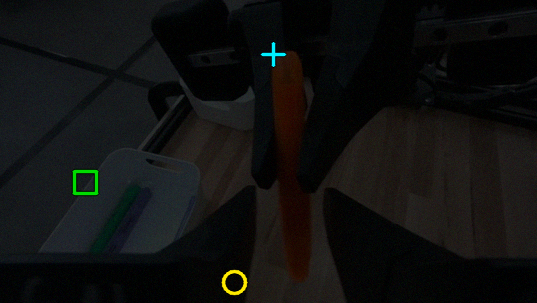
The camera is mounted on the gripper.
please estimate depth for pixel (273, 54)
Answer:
4.6 inches
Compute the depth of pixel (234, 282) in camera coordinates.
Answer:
2.6 inches
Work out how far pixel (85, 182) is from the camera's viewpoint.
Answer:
56.0 inches
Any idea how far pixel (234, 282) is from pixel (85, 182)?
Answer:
65.8 inches
